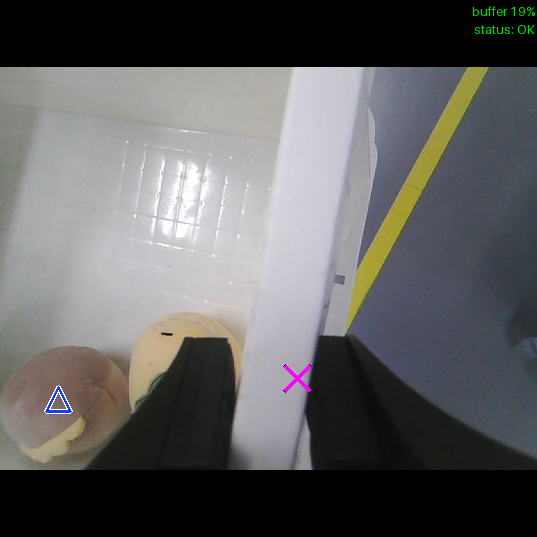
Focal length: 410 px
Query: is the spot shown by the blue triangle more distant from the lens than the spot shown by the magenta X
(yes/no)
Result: Yes.
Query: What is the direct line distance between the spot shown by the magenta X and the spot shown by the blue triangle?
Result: ~0.232 m.
